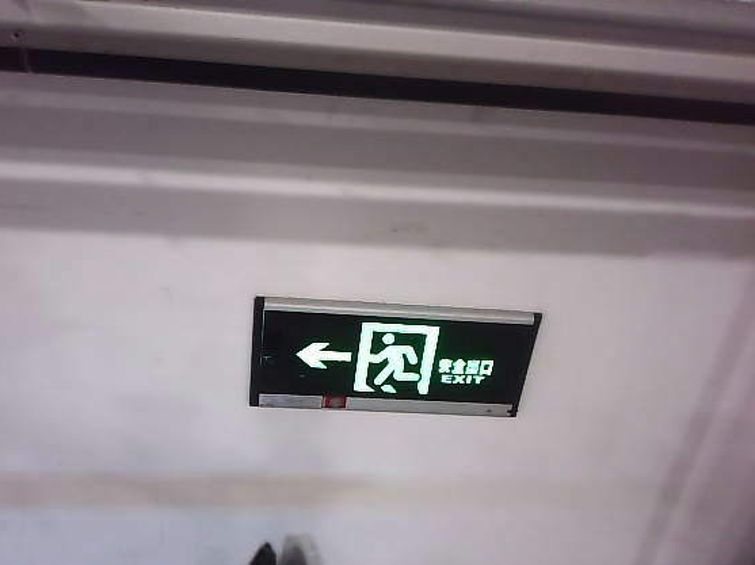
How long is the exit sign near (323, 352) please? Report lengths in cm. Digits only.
37.0
